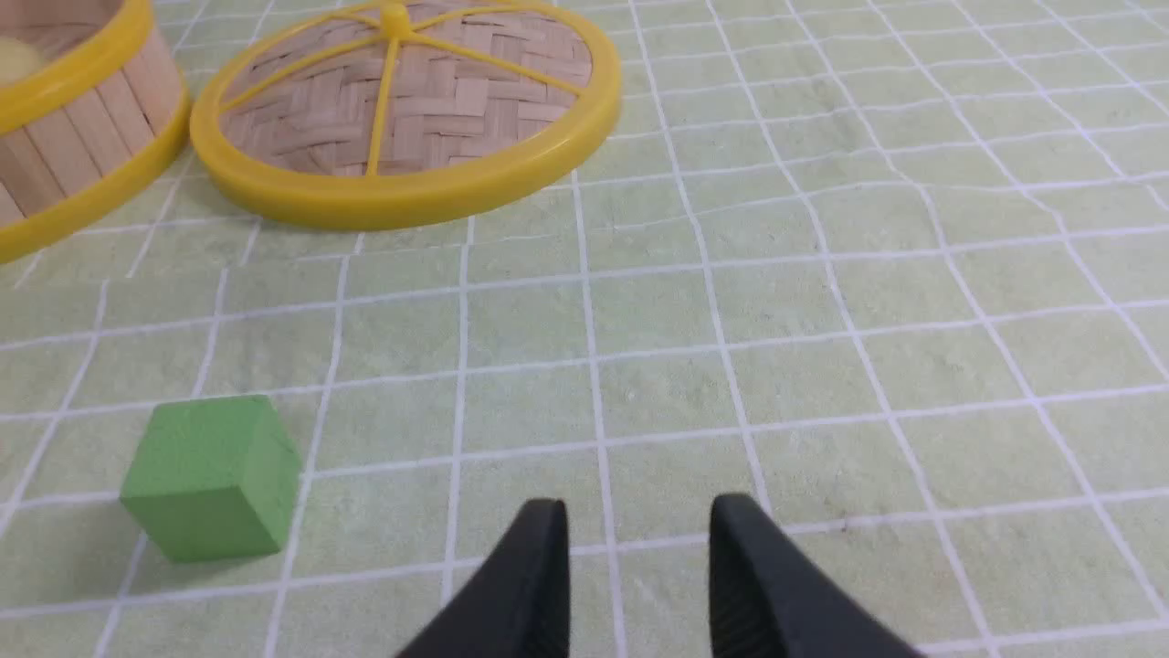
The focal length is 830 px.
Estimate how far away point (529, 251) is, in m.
0.321
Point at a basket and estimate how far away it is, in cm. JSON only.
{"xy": [407, 111], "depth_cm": 34.7}
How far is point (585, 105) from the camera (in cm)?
35.8
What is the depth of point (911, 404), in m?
0.254
